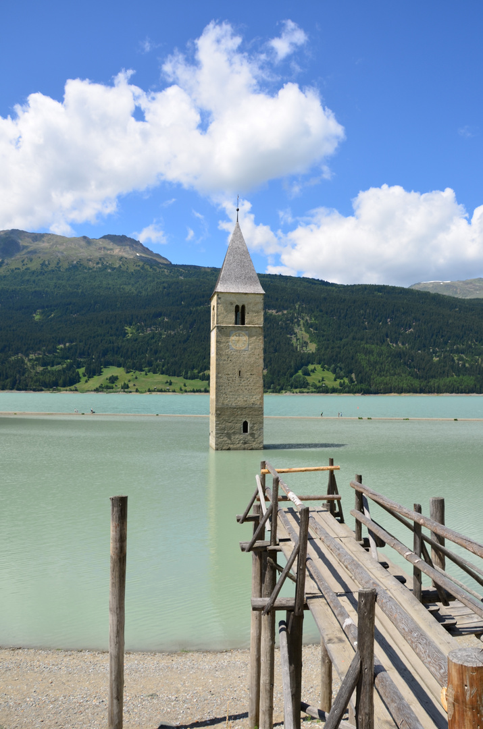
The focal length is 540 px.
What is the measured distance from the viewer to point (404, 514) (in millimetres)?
6668

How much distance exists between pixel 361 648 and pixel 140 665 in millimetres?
6546

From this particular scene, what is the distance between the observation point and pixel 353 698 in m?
5.25

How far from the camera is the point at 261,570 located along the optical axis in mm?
8727

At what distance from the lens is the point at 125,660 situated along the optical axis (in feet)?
30.3

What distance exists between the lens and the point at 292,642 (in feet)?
22.4

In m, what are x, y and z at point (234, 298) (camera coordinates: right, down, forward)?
(-0.46, -4.47, 36.28)

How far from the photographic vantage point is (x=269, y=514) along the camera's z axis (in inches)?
336

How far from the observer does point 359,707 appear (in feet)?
13.2

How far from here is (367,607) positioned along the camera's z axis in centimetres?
376

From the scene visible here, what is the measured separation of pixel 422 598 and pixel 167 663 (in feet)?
15.2

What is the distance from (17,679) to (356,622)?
6.09 metres

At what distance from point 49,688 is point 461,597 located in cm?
642

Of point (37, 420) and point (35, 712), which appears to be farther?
point (37, 420)

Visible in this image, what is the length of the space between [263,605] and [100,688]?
11.1ft

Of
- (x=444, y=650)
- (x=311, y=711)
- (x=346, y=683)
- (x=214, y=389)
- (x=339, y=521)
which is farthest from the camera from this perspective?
(x=214, y=389)

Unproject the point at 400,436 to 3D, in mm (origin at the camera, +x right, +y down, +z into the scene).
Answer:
(14712, 6667, 49594)

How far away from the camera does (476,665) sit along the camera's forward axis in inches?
102

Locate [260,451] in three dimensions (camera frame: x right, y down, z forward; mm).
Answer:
(1270, 5875, 35938)

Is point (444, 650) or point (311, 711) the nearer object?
point (444, 650)

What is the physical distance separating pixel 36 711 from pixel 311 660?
4.50 metres

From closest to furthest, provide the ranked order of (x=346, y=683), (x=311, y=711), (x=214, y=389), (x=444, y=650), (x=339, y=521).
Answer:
(x=346, y=683), (x=444, y=650), (x=311, y=711), (x=339, y=521), (x=214, y=389)

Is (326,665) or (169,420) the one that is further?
(169,420)
